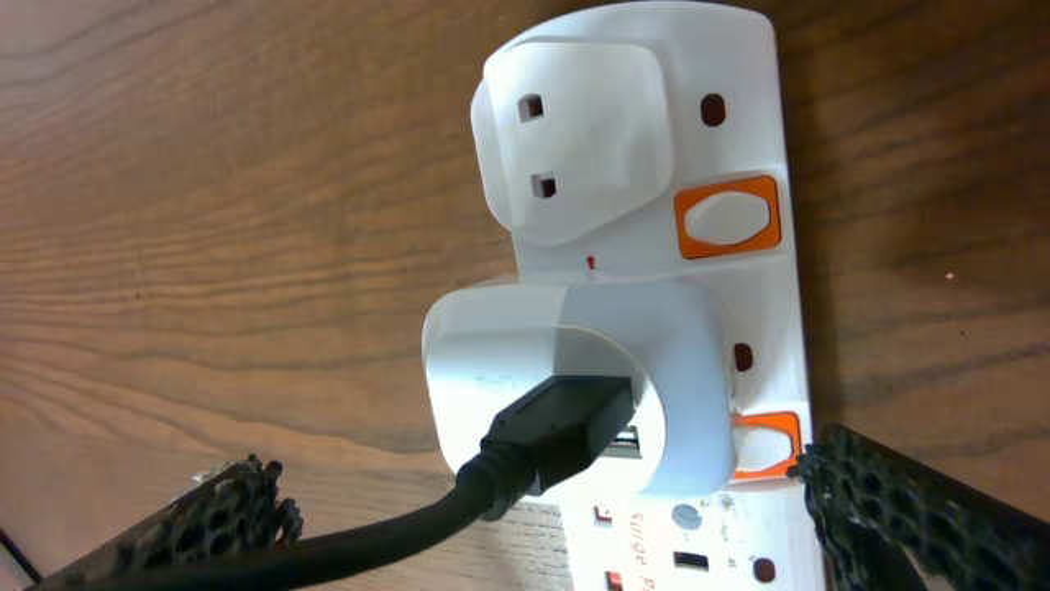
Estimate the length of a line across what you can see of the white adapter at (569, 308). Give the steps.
True size ≈ 8.3 cm
Edges: (427, 320), (798, 290)
Size in pixels = √((798 − 427)² + (320 − 290)²) = 372 px
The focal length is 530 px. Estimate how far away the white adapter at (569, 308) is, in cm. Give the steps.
Distance = focal length × true size / size in pixels = 530 × 8.3 / 372 = 11.8 cm
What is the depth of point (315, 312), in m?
0.214
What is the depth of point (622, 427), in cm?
9.1
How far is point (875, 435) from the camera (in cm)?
13.5
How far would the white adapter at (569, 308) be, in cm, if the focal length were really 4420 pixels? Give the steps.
Distance = focal length × true size / size in pixels = 4420 × 8.3 / 372 = 98.6 cm
